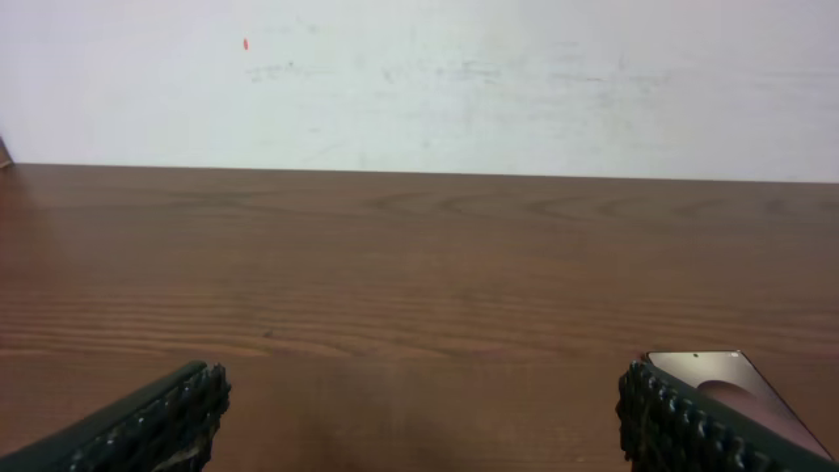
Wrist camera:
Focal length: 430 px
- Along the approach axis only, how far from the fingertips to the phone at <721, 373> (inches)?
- 6.4 inches.
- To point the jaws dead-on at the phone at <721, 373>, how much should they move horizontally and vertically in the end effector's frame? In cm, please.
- It's 21.8 centimetres to the right and 15.2 centimetres down in the gripper's frame.
